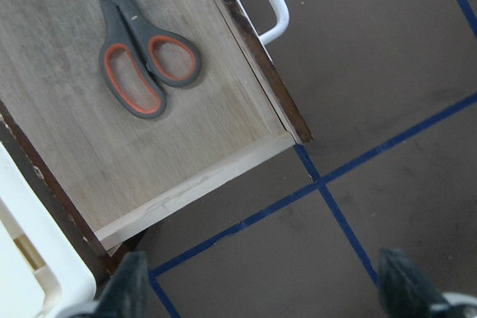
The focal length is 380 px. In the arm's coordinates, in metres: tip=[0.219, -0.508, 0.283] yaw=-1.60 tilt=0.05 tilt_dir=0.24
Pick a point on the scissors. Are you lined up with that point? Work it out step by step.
Scissors: at (154, 52)
Spot straight below the gripper: (247, 158)
Error right in the image ≈ -0.077 m
Error up in the image ≈ 0.109 m
Image right, in the arm's axes = (cos(yaw), sin(yaw)) = (cos(-1.60), sin(-1.60)) = (-0.029, -1.000)
Image up, in the arm's axes = (-sin(yaw), cos(yaw)) = (1.000, -0.029)
Move = error right · image right + error up · image up = -0.077 · (-0.029, -1.000) + 0.109 · (1.000, -0.029) = (0.111, 0.074) m
Target = tip + move = (0.219, -0.508) + (0.111, 0.074) = (0.330, -0.434) m
Length of the move = √(0.111² + 0.074²) = 0.133 m
Lined up (within 0.02 m)? 0.133 ≥ 0.02, so no
